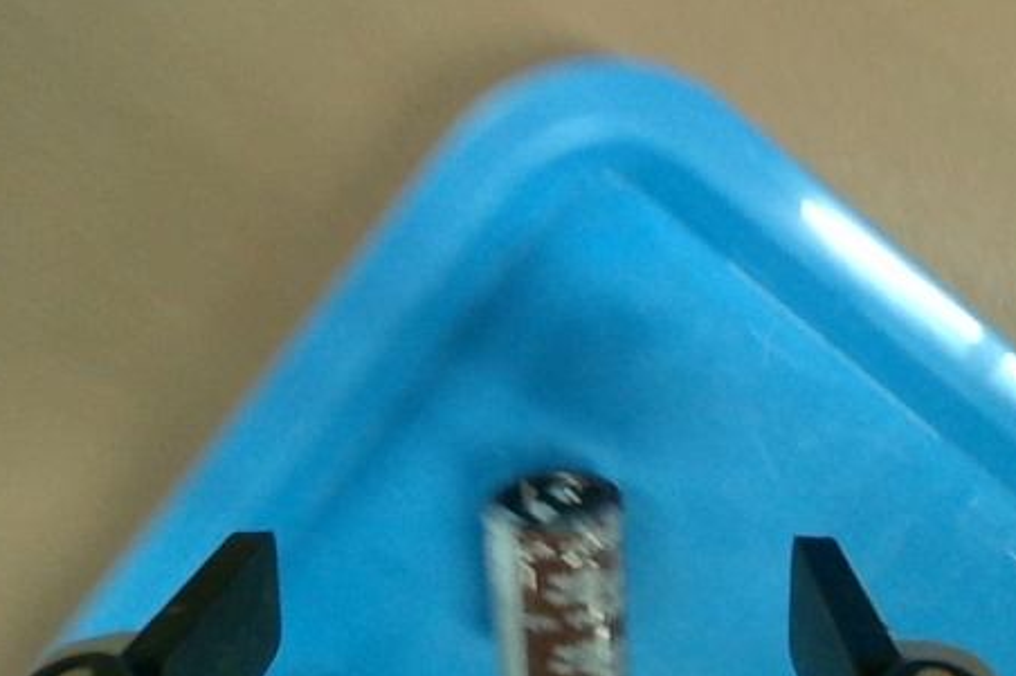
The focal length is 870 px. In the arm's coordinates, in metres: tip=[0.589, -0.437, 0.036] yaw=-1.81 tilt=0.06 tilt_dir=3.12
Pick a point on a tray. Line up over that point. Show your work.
Tray: at (610, 288)
Going straight down, the gripper lands at: (538, 542)
Gap right in the picture ≈ 0.017 m
Gap up in the picture ≈ 0.049 m
Picture right, in the arm's axes = (cos(yaw), sin(yaw)) = (cos(-1.81), sin(-1.81)) = (-0.237, -0.972)
Picture up, in the arm's axes = (-sin(yaw), cos(yaw)) = (0.972, -0.237)
Move = gap right × picture right + gap up × picture up = 0.017 × (-0.237, -0.972) + 0.049 × (0.972, -0.237) = (0.044, -0.028) m
Goal = tip + move = (0.589, -0.437) + (0.044, -0.028) = (0.633, -0.465) m
Distance to move = √(0.044² + (-0.028)²) = 0.052 m
Lined up before the move (within 0.02 m)? 0.052 ≥ 0.02, so no
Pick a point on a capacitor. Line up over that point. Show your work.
Capacitor: at (554, 524)
Going straight down, the gripper lands at: (538, 542)
Gap right in the picture ≈ 0.003 m
Gap up in the picture ≈ 0.003 m
Picture right, in the arm's axes = (cos(yaw), sin(yaw)) = (cos(-1.81), sin(-1.81)) = (-0.237, -0.972)
Picture up, in the arm's axes = (-sin(yaw), cos(yaw)) = (0.972, -0.237)
Move = gap right × picture right + gap up × picture up = 0.003 × (-0.237, -0.972) + 0.003 × (0.972, -0.237) = (0.002, -0.004) m
Goal = tip + move = (0.589, -0.437) + (0.002, -0.004) = (0.591, -0.441) m
Distance to move = √(0.002² + (-0.004)²) = 0.004 m
Lined up before the move (within 0.02 m)? 0.004 < 0.02, so yes
